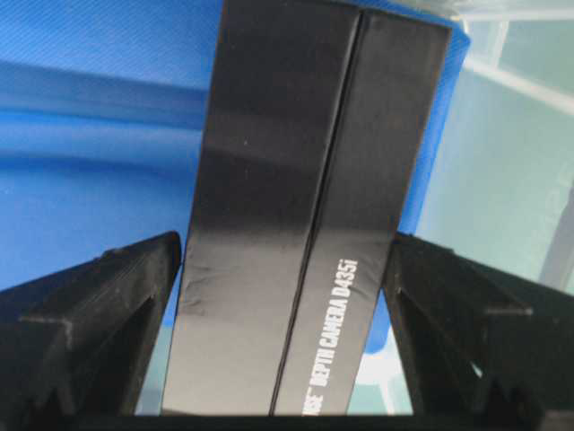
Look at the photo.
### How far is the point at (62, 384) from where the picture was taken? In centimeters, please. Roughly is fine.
9 cm from the camera.

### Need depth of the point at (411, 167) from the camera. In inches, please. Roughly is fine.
The depth is 6 in.

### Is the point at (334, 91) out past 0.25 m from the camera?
nope

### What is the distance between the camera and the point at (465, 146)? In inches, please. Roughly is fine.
Around 8 in.

